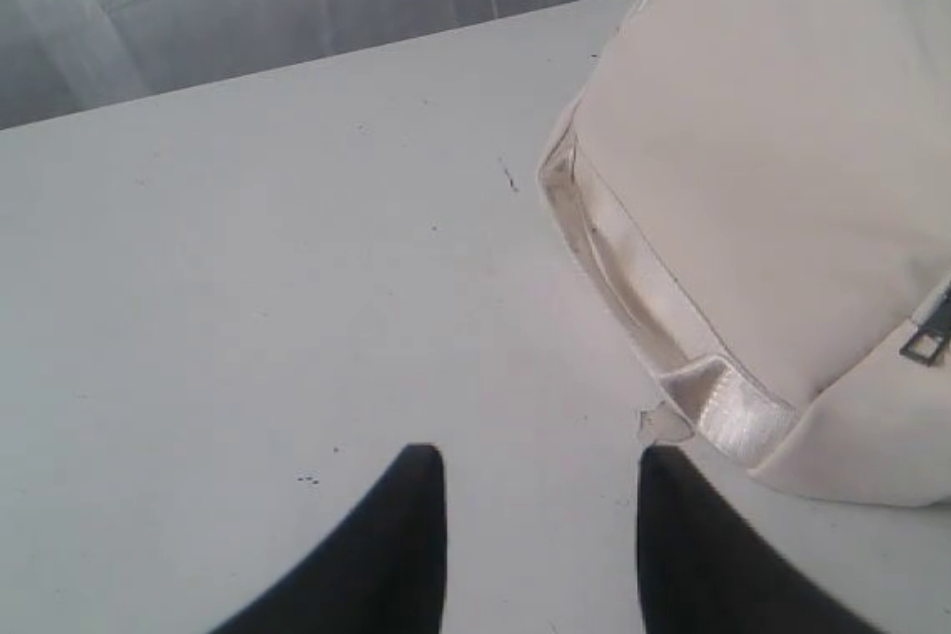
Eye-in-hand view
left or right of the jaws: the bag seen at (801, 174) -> I'm going with right.
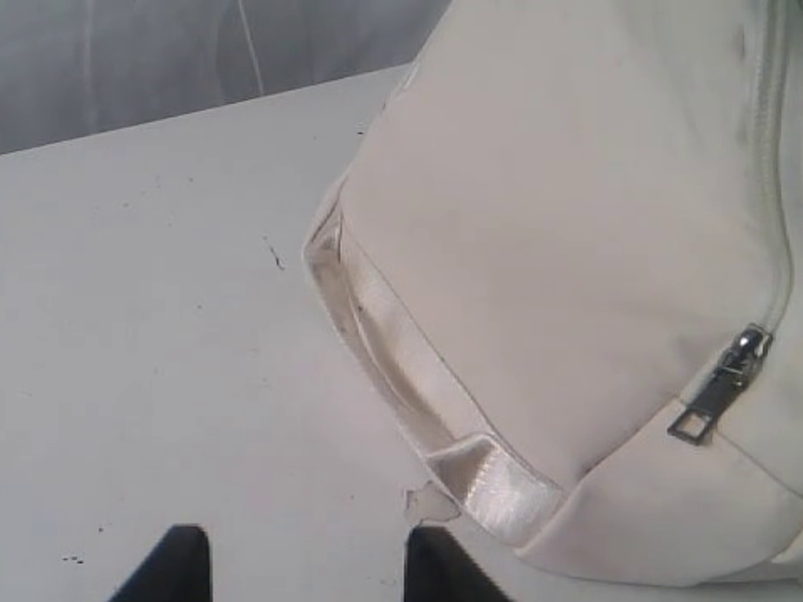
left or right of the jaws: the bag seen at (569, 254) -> I'm going with right.
